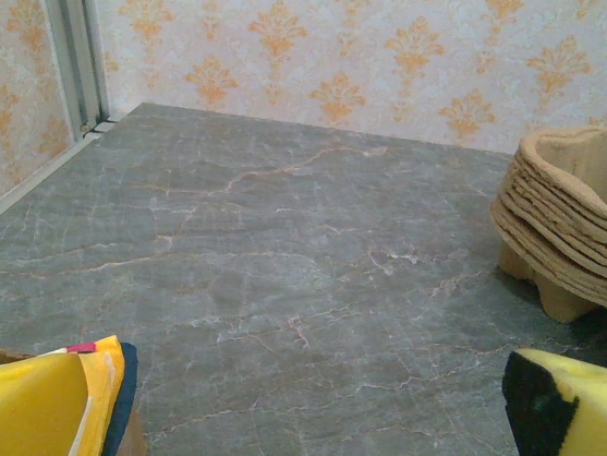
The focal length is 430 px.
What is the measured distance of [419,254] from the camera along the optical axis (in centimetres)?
31.7

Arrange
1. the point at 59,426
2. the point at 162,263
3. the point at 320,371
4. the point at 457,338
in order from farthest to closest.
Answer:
the point at 162,263 → the point at 457,338 → the point at 320,371 → the point at 59,426

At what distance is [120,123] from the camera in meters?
0.44

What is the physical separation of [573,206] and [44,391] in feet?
0.80

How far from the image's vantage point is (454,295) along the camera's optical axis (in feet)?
0.94

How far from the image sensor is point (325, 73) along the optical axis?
0.46 m

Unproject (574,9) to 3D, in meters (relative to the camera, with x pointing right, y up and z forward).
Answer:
(0.254, 0.205, 0.403)

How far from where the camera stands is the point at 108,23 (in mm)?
451

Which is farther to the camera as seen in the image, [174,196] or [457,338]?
[174,196]

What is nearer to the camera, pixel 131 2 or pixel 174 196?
pixel 174 196

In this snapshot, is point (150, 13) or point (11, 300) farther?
point (150, 13)

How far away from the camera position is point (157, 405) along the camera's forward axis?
0.658ft

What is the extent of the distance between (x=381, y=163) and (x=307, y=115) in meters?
0.11

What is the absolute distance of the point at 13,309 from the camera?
235mm

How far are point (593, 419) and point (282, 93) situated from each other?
0.45 m

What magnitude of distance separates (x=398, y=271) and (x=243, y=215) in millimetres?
123

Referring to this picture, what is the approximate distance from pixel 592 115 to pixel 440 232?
0.26 m

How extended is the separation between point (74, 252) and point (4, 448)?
0.23 m

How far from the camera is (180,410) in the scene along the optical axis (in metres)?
0.20

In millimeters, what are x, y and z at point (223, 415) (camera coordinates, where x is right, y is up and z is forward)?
(-37, -88, 201)

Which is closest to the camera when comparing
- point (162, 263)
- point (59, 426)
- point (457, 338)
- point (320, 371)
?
point (59, 426)

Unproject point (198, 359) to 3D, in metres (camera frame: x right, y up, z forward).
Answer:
(-0.055, -0.069, 0.224)

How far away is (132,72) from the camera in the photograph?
0.48 m
